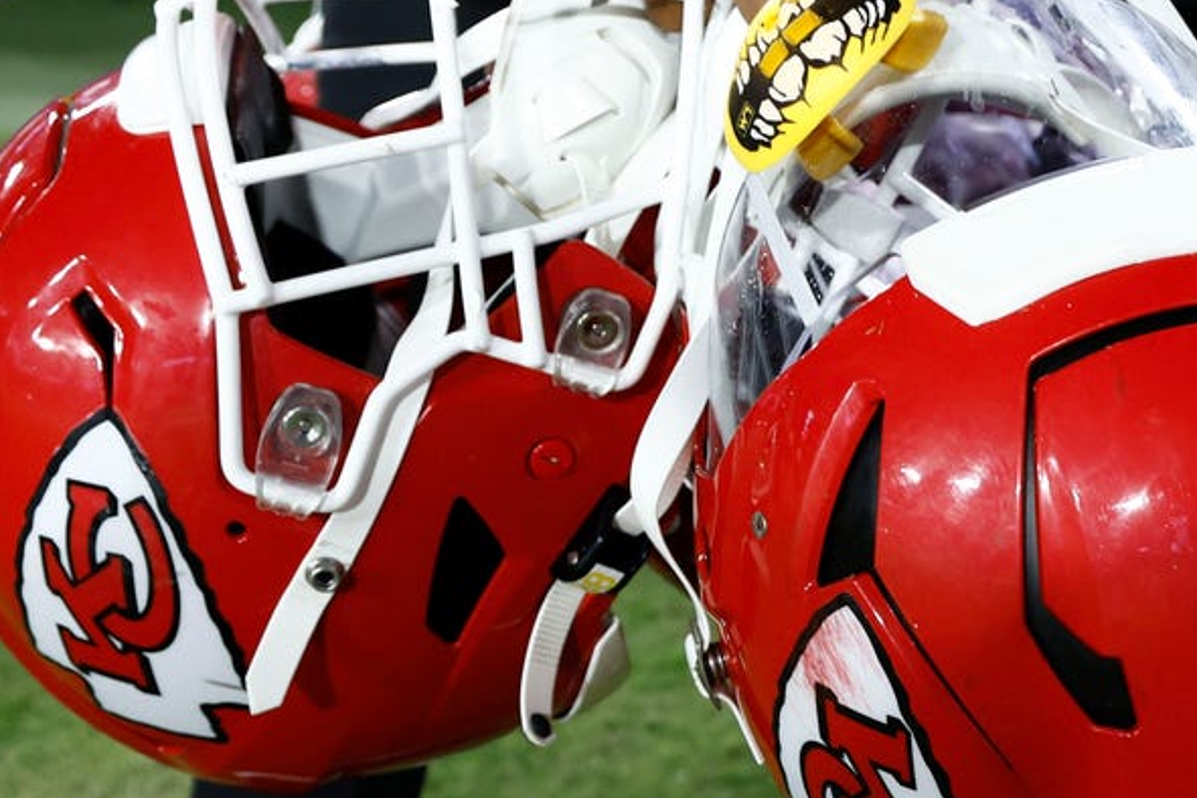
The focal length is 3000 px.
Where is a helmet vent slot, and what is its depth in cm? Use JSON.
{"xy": [1048, 626], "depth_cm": 88.0}
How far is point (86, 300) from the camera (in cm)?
104.4
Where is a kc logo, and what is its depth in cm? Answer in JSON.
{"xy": [875, 782], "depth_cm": 92.3}
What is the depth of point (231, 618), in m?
1.059
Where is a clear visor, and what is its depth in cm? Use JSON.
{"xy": [963, 152], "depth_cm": 99.2}
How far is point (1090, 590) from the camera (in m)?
0.874
